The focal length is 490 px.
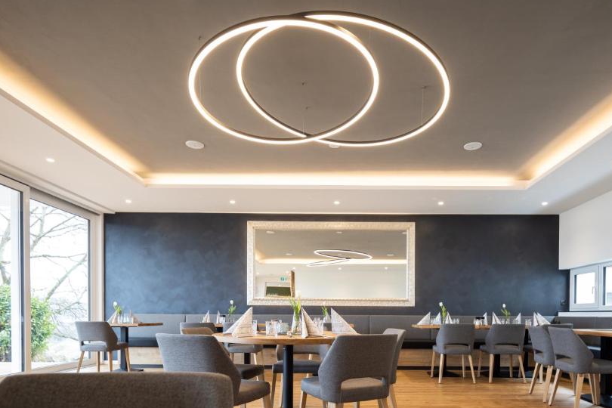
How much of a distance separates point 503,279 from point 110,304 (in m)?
7.08

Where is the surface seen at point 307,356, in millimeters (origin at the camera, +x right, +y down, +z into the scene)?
(23, 2397, 7719)

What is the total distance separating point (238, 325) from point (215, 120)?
5.39 ft

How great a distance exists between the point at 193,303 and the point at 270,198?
2.61 m

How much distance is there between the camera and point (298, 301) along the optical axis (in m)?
4.41

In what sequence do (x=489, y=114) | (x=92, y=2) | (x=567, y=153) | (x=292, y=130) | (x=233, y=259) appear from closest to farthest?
1. (x=92, y=2)
2. (x=292, y=130)
3. (x=489, y=114)
4. (x=567, y=153)
5. (x=233, y=259)

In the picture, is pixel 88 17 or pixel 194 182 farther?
pixel 194 182

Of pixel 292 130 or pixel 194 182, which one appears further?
pixel 194 182

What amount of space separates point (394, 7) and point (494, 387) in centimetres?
493

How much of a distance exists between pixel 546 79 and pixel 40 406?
13.7 feet

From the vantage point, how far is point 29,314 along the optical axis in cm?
679

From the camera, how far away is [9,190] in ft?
22.1

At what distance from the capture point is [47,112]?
5032 mm

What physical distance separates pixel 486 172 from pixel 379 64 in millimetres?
3663

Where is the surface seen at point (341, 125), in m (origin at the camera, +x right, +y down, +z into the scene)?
(0.27, -0.60, 3.81)

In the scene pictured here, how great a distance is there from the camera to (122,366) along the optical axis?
7.10 meters

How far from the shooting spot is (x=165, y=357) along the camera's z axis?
3.14 metres

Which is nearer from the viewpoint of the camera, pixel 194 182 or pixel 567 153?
pixel 567 153

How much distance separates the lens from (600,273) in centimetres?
758

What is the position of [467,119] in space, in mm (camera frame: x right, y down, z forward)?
(1661, -866, 5002)

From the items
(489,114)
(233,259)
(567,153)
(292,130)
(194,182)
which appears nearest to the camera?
(292,130)

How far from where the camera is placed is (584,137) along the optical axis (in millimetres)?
5293

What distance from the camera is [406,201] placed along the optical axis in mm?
7861
